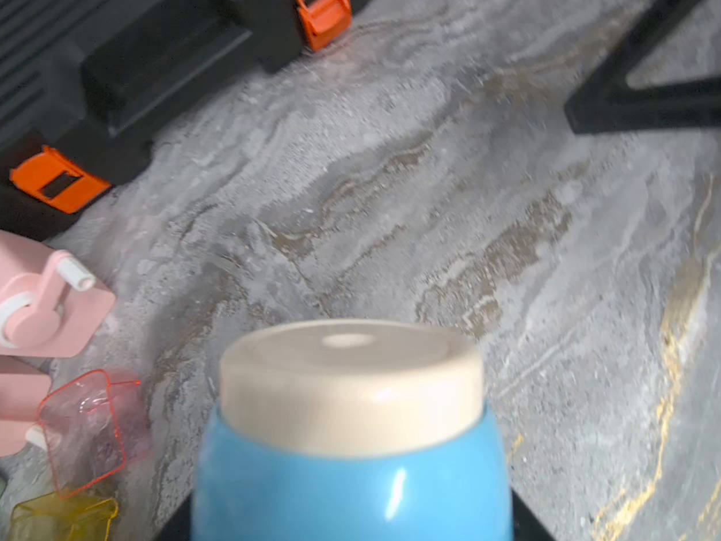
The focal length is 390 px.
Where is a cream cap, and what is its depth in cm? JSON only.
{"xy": [350, 388], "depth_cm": 5.7}
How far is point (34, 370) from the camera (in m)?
0.282
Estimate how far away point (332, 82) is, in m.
0.293
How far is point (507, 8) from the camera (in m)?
0.275
